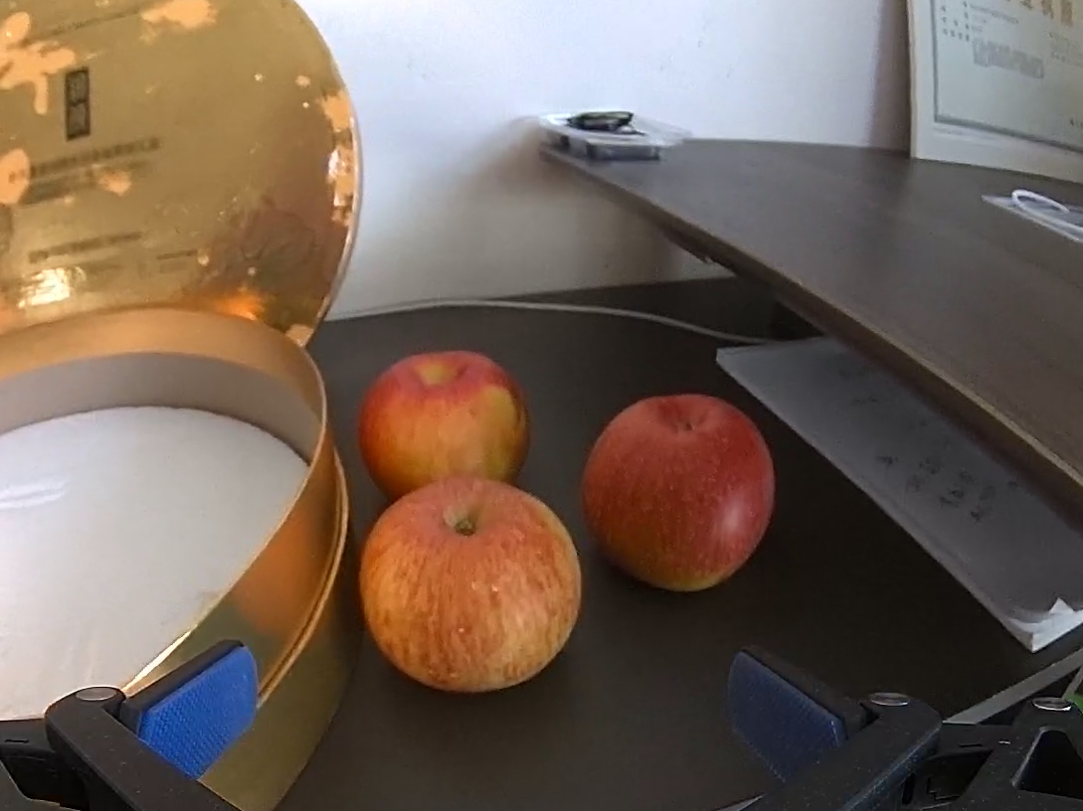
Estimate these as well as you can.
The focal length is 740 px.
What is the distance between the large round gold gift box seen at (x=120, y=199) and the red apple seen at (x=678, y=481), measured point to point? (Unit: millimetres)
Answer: 371 mm.
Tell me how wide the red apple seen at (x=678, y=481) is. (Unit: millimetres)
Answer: 79 mm.
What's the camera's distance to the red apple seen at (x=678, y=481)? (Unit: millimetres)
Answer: 276 mm.
